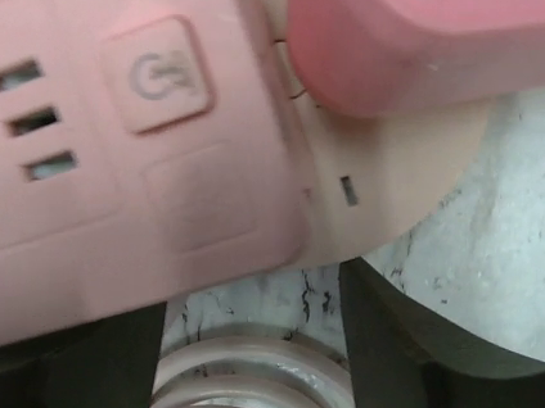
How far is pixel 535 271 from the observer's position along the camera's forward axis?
153 millimetres

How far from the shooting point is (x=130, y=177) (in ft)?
0.222

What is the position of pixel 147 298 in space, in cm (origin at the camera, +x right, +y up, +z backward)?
(-1.8, -1.3, -7.2)

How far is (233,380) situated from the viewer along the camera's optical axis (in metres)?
0.170

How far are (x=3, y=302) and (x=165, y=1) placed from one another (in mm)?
49

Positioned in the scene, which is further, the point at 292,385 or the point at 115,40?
the point at 292,385

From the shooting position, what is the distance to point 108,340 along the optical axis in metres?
0.096

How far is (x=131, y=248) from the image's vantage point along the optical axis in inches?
2.75

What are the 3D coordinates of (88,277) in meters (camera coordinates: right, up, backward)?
(-0.026, -0.011, -0.072)

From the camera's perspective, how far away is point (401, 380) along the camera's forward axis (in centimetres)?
7.8

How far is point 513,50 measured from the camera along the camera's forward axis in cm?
7.7

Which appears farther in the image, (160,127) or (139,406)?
(139,406)

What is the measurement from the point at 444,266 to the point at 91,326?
107 mm

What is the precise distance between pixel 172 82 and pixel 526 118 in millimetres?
118

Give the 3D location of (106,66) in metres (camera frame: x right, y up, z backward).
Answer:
(-0.021, 0.018, -0.065)

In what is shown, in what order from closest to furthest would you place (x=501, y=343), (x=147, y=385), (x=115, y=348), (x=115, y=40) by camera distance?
(x=115, y=40)
(x=115, y=348)
(x=147, y=385)
(x=501, y=343)

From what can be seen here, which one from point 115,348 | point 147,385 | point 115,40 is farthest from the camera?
point 147,385

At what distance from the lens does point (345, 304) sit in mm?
140

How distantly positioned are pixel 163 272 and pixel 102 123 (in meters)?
0.022

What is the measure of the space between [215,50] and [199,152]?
13mm

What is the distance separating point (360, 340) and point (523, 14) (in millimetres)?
75

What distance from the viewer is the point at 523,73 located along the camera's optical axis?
8.6cm

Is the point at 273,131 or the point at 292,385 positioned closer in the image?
the point at 273,131
